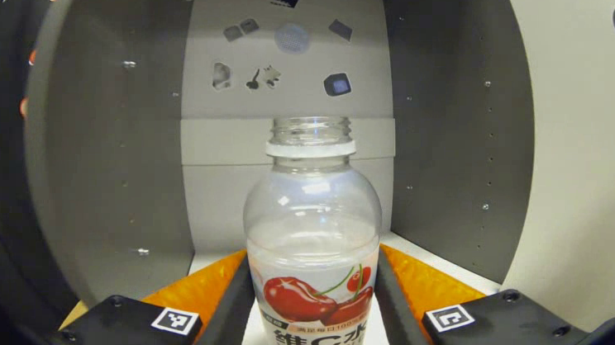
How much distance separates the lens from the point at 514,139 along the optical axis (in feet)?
0.708

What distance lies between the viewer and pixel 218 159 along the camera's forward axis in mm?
367

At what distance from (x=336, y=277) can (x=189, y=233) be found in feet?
1.098

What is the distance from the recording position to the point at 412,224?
40.9 centimetres

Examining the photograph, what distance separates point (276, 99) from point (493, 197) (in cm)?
33.7

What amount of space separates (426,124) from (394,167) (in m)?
0.114

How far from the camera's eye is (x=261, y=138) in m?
0.380

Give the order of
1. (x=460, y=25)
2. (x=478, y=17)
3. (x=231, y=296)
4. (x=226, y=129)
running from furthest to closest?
(x=226, y=129), (x=460, y=25), (x=478, y=17), (x=231, y=296)

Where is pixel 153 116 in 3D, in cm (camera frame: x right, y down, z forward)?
(-16.0, -5.9, 23.4)

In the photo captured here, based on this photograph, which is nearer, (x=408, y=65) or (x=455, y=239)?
(x=455, y=239)

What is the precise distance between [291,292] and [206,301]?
38mm

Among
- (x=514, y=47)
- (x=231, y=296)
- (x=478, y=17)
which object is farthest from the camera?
(x=478, y=17)

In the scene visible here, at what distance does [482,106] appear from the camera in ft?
0.833

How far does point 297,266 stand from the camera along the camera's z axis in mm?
105

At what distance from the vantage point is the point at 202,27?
1.115 feet

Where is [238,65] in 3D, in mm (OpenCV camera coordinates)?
(-108, -183, 365)

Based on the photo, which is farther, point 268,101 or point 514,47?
point 268,101

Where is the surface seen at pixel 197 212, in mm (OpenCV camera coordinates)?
(-165, 74, 376)

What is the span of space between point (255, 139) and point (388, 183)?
245 mm

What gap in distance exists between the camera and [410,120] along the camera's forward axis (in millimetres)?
396

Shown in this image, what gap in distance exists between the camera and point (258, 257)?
0.114 metres

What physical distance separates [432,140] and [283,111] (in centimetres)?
22.9

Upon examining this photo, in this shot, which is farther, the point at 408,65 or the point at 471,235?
the point at 408,65
